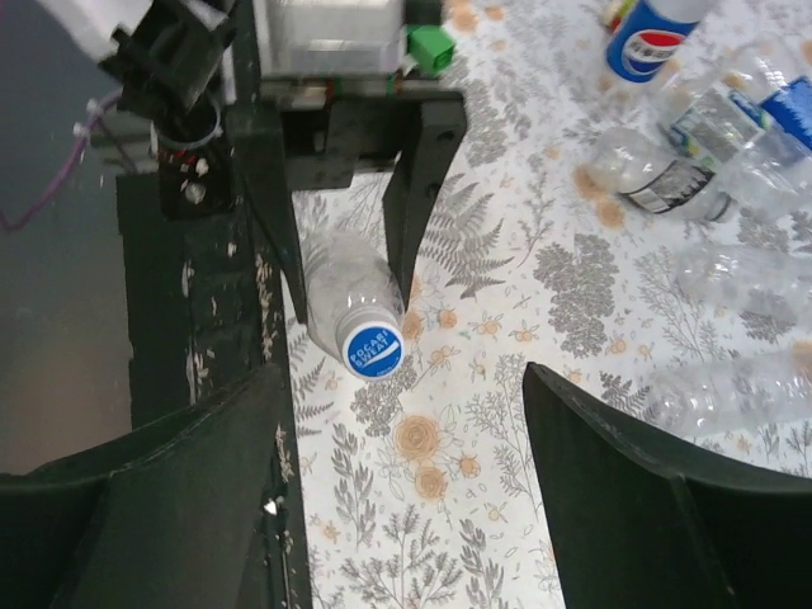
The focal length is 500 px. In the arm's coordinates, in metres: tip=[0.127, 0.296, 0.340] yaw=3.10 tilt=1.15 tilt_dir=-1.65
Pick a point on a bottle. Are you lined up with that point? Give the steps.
Bottle: pixel (353, 292)
Where the gripper would land if lowered vertically: (375, 426)
Gap right in the image: about -0.018 m
Gap up in the image: about 0.056 m
Image right, in the arm's axes = (cos(yaw), sin(yaw)) = (cos(3.10), sin(3.10)) = (-0.999, 0.042)
Image up, in the arm's axes = (-sin(yaw), cos(yaw)) = (-0.042, -0.999)
Move = gap right * image right + gap up * image up = -0.018 * (-0.999, 0.042) + 0.056 * (-0.042, -0.999) = (0.016, -0.057) m
New position = tip + move = (0.127, 0.296) + (0.016, -0.057) = (0.143, 0.239) m
Distance to move = sqrt(0.016^2 + (-0.057)^2) = 0.059 m
Lined up (within 0.02 m)? 0.059 >= 0.02, so no
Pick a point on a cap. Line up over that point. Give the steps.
Cap: pixel (368, 335)
Where the gripper would land if lowered vertically: (375, 426)
Gap right in the image: about -0.010 m
Gap up in the image: about 0.027 m
Image right, in the arm's axes = (cos(yaw), sin(yaw)) = (cos(3.10), sin(3.10)) = (-0.999, 0.042)
Image up, in the arm's axes = (-sin(yaw), cos(yaw)) = (-0.042, -0.999)
Move = gap right * image right + gap up * image up = -0.010 * (-0.999, 0.042) + 0.027 * (-0.042, -0.999) = (0.009, -0.027) m
New position = tip + move = (0.127, 0.296) + (0.009, -0.027) = (0.136, 0.269) m
Distance to move = sqrt(0.009^2 + (-0.027)^2) = 0.028 m
Lined up before the move (within 0.02 m)? 0.028 >= 0.02, so no
